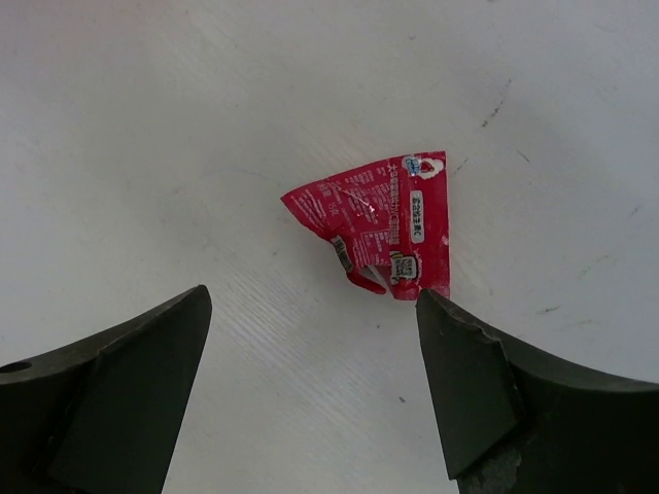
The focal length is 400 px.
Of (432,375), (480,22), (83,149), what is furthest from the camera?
(83,149)

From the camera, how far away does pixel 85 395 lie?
73mm

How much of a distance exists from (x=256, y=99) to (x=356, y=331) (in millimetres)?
163

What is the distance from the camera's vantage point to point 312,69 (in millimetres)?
252

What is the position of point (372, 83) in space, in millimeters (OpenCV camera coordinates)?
(26, -105, 250)

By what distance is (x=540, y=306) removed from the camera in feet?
0.834

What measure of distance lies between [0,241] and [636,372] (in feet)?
1.418

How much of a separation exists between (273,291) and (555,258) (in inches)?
7.11

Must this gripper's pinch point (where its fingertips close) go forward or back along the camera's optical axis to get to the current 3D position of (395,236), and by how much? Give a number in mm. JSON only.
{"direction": "forward", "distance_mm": 95}

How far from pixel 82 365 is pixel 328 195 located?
17.5 cm

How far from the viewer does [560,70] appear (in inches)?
9.52

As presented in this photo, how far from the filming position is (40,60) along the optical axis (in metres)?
0.264

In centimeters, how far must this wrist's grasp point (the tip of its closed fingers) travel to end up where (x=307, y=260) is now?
11.3

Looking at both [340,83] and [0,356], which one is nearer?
[340,83]

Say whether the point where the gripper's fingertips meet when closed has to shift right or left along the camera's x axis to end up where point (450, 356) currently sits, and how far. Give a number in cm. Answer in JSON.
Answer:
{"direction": "right", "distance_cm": 4.0}

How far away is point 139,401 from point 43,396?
0.114 feet

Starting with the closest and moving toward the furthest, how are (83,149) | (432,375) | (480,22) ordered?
(432,375) < (480,22) < (83,149)

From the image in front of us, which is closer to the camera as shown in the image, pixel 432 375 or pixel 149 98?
pixel 432 375

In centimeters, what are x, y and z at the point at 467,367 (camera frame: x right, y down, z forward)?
(3.4, 2.8, 9.9)

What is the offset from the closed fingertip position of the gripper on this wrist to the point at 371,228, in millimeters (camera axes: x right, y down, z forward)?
(30, -30, 81)

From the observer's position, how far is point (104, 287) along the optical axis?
10.76 inches

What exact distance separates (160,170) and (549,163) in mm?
248

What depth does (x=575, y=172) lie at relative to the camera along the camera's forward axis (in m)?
0.246

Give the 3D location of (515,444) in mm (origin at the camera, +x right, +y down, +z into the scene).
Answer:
(35, 36, 75)

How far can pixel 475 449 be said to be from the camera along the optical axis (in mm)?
94

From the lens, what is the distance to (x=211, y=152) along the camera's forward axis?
26.1 cm
